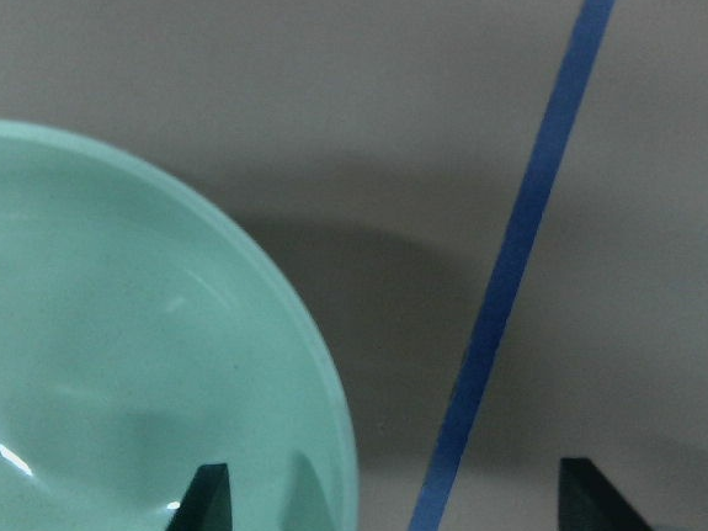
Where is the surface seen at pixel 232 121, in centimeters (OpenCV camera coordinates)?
(-3.7, -4.4, 17.5)

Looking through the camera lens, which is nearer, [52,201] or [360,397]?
[52,201]

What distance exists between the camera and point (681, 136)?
180mm

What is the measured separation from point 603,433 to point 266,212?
0.428 feet

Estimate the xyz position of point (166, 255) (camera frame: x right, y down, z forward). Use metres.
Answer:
(-0.056, -0.003, 0.169)

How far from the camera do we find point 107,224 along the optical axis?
16.4 cm

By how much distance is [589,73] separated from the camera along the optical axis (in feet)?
0.584

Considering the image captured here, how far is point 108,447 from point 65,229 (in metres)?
0.067

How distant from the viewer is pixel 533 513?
18.8cm

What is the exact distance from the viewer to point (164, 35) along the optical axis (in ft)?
0.566

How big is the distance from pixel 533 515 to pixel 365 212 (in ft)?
0.375

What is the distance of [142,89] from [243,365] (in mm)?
89

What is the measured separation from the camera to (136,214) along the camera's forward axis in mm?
164

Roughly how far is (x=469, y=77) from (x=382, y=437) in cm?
11.7

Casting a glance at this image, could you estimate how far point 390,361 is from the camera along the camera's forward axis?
183 mm

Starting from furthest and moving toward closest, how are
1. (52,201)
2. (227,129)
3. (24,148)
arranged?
(227,129) > (52,201) > (24,148)

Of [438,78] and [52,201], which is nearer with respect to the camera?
[52,201]

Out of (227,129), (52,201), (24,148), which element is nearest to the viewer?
(24,148)

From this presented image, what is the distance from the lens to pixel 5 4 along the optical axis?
170 millimetres

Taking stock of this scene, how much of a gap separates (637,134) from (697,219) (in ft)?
0.109

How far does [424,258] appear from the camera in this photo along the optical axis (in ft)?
0.592

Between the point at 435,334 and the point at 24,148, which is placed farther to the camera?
the point at 435,334

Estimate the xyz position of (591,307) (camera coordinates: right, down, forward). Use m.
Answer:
(0.076, 0.013, 0.184)
